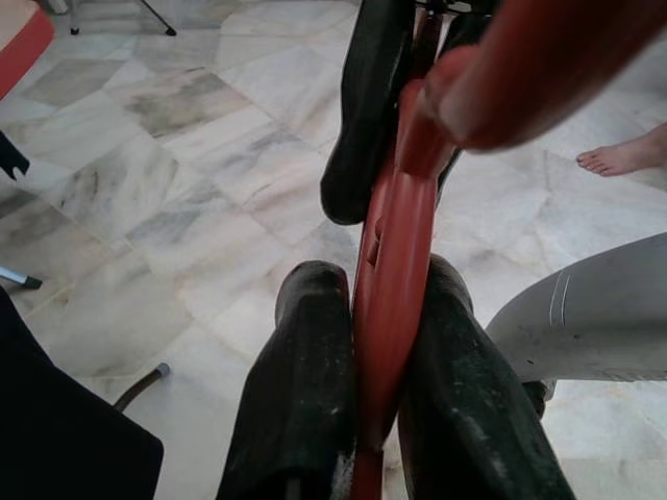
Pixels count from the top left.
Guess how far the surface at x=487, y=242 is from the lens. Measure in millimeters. 1006 millimeters
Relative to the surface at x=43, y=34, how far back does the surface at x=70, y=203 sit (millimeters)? 873 millimeters
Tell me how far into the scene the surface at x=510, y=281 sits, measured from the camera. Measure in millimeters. 947 millimeters
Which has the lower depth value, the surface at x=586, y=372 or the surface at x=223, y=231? the surface at x=586, y=372
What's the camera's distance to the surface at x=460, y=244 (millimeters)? 1006 millimeters
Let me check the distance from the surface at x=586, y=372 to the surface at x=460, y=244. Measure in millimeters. 667 millimeters
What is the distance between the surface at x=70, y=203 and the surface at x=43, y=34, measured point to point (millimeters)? 1027 millimeters
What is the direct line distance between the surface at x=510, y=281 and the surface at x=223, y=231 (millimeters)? 693 millimeters
